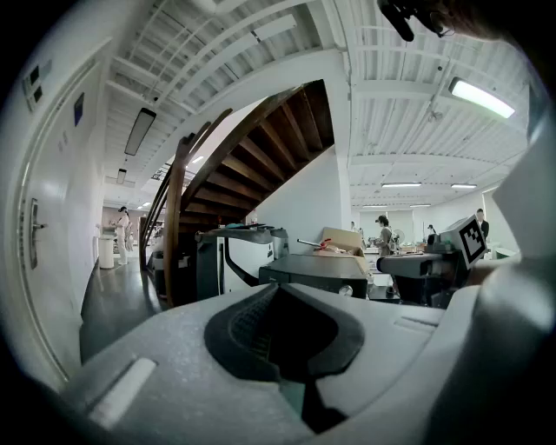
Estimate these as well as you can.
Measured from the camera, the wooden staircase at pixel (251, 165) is 5.6 ft away.
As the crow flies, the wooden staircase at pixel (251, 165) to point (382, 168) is 10.7 ft.
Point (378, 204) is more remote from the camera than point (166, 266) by 10.0 ft.
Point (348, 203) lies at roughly 8.1 ft from the camera.
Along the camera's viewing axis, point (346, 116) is 4.0 ft out.
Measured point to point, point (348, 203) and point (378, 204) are 10.4 ft apart.
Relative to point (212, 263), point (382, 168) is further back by 5.5 ft.
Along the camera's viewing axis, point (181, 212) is 5.1 ft out.
